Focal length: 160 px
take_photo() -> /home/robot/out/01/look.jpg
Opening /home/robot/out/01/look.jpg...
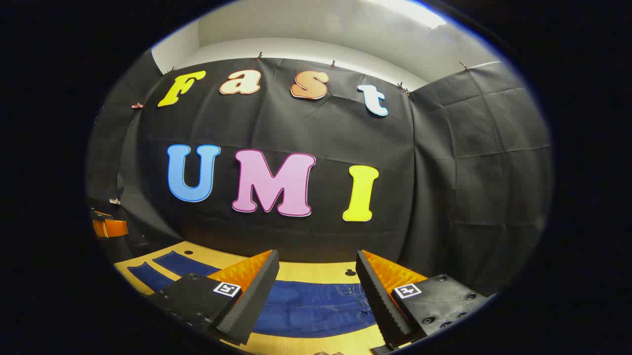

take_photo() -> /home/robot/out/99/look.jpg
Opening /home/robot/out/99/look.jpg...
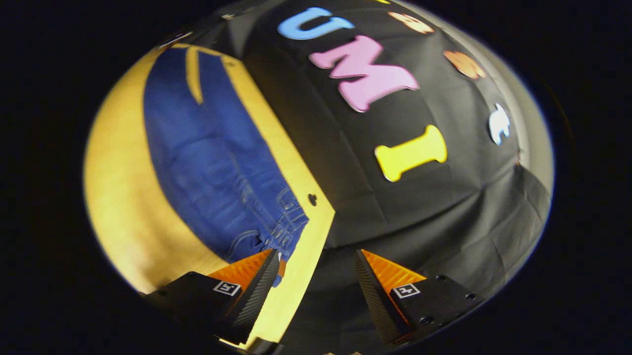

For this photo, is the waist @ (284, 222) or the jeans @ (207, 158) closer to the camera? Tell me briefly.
The jeans is nearer the lens.
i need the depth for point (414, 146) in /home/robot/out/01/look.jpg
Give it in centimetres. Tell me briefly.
I'd estimate 84.7 centimetres.
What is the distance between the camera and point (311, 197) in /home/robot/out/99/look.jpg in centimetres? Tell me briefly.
About 57.6 centimetres from the camera.
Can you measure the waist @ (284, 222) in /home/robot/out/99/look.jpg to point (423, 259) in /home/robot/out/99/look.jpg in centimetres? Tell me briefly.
roughly 64.8 centimetres
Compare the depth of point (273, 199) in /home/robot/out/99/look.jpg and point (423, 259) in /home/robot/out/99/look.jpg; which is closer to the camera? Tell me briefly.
Point (273, 199) in /home/robot/out/99/look.jpg, it seems.
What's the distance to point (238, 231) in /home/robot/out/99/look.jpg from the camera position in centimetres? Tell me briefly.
23.4 centimetres.
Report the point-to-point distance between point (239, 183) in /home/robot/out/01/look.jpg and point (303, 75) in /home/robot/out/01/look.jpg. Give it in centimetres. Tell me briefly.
Close to 79.8 centimetres.
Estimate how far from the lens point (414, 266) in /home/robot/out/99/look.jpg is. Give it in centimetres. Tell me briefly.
Estimated at 51.1 centimetres.
